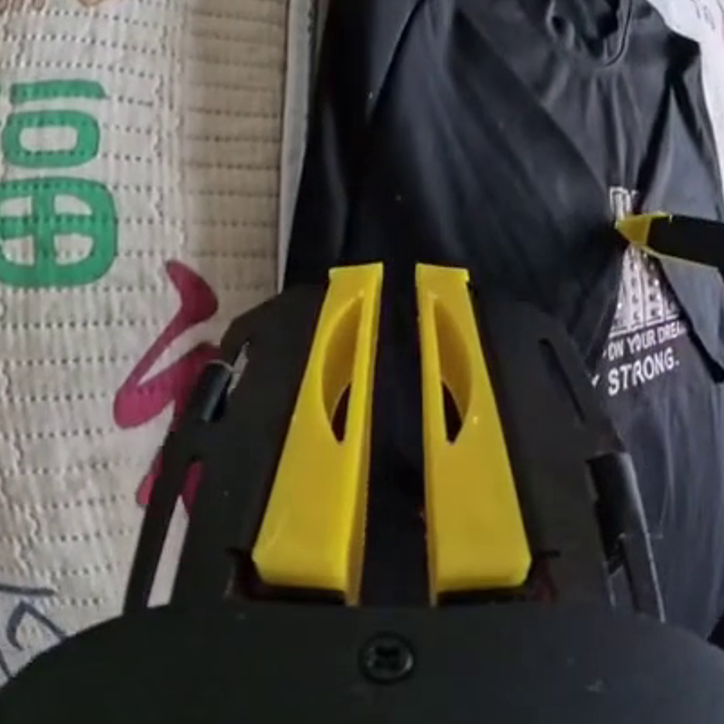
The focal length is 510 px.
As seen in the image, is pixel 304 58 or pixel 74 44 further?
pixel 304 58

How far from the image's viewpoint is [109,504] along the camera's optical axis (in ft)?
0.63

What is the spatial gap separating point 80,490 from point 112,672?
0.518 ft

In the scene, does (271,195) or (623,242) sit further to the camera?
(623,242)

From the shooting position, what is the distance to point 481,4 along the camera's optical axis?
0.861ft

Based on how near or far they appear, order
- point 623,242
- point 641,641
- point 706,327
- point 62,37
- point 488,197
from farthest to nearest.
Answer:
1. point 706,327
2. point 623,242
3. point 488,197
4. point 62,37
5. point 641,641

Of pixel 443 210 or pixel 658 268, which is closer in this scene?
pixel 443 210

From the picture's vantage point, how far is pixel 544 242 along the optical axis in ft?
0.93

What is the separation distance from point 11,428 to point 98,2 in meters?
0.19

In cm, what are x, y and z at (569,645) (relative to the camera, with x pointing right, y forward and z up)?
(2.3, 5.2, -3.4)

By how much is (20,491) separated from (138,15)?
8.42 inches

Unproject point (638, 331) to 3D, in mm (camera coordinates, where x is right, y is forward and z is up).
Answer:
(211, 353, 17)

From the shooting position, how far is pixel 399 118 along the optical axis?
0.722 ft

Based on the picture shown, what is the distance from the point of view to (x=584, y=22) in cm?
32.1

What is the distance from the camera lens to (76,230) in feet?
0.60

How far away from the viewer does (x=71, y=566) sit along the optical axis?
183mm

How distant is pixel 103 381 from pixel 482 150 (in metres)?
0.22

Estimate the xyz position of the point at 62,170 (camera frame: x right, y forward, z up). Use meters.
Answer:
(-0.125, 0.178, 0.072)

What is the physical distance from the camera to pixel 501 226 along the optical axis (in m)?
0.27

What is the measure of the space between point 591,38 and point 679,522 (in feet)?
1.41

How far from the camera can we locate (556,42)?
30.1 centimetres

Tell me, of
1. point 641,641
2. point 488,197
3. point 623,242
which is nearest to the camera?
point 641,641

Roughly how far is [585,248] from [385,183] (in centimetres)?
15.9
